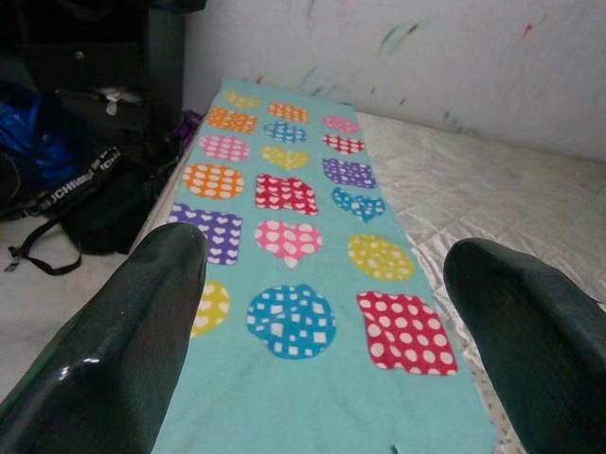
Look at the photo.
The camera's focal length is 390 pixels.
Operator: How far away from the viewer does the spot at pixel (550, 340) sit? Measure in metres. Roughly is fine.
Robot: 0.07
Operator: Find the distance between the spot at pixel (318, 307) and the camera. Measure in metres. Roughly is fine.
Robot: 0.57
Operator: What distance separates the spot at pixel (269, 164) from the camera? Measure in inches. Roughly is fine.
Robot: 36
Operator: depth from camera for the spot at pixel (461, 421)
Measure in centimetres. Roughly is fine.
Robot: 48
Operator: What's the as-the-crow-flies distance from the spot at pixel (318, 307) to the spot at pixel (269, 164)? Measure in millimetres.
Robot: 438
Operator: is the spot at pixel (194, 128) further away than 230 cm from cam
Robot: no
